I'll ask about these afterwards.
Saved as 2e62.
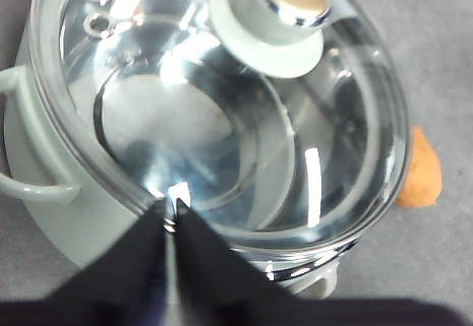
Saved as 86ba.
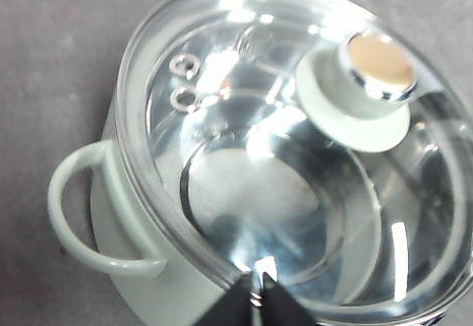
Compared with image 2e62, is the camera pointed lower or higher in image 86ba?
higher
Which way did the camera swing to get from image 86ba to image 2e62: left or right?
right
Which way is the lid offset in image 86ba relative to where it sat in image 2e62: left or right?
right
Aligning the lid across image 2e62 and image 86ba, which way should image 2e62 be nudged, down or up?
down
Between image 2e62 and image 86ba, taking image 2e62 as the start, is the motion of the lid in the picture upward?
no
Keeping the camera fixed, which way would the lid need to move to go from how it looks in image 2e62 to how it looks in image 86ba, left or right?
right
